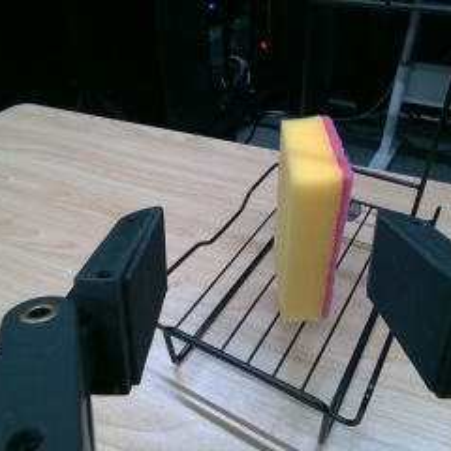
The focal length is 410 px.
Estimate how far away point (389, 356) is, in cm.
27.7
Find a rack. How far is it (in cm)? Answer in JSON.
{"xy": [228, 324], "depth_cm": 30.6}
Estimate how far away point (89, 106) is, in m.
1.594
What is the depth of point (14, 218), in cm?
42.4
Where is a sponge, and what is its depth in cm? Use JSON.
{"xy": [316, 175], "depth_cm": 19.8}
